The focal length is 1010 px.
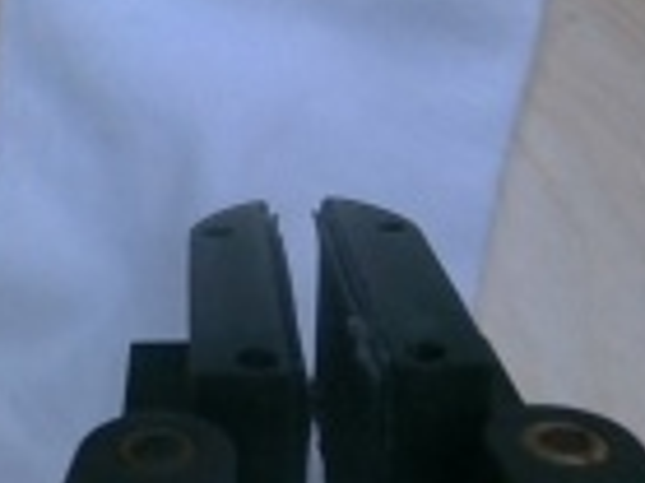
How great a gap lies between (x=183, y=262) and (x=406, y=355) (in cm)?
7.6

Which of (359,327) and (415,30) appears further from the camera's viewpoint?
(415,30)

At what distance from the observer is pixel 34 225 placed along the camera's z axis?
0.151m

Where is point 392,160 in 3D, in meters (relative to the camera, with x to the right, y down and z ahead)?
(0.010, -0.012, 0.154)

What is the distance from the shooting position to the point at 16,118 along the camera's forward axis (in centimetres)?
15.3

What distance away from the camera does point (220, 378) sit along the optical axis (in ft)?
0.251

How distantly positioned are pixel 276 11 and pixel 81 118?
0.034 m

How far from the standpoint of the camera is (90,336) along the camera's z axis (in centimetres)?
14.9

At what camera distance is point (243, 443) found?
77mm

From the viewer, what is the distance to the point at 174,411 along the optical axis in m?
0.081

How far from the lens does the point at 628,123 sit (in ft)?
0.510

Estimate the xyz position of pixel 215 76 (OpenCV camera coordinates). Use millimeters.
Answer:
(-17, -25, 154)

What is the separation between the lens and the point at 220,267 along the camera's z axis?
3.62 inches

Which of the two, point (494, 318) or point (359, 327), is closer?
point (359, 327)

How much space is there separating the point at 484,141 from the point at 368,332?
78mm

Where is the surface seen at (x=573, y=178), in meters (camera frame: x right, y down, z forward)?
(0.037, -0.009, 0.154)

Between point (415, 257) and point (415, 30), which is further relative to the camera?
point (415, 30)

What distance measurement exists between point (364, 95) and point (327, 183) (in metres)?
0.015

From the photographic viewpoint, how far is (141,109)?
0.153m

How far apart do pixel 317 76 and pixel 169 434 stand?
0.092 m
